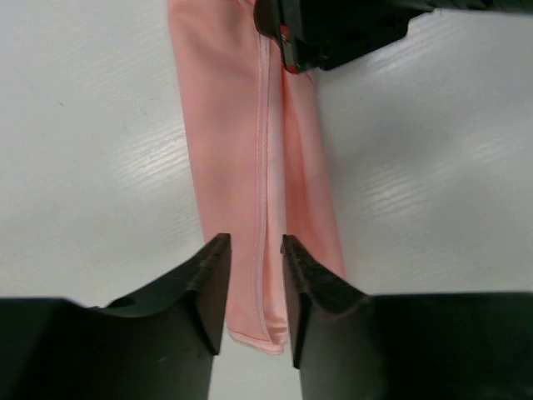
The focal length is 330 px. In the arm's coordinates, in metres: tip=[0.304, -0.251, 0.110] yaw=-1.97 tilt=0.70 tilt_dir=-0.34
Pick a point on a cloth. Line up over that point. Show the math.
Cloth: at (258, 162)
Spot straight below the gripper: (266, 206)
Offset right in the picture ≈ -0.006 m
Offset up in the picture ≈ 0.030 m
Picture right, in the arm's axes = (cos(yaw), sin(yaw)) = (cos(-1.97), sin(-1.97)) = (-0.389, -0.921)
Picture up, in the arm's axes = (-sin(yaw), cos(yaw)) = (0.921, -0.389)
Move = offset right * picture right + offset up * picture up = -0.006 * (-0.389, -0.921) + 0.030 * (0.921, -0.389) = (0.030, -0.006) m
New position = tip + move = (0.304, -0.251) + (0.030, -0.006) = (0.334, -0.257) m
Length of the move = sqrt(0.030^2 + (-0.006)^2) = 0.031 m
Already lined up (within 0.02 m)? 0.031 >= 0.02, so no
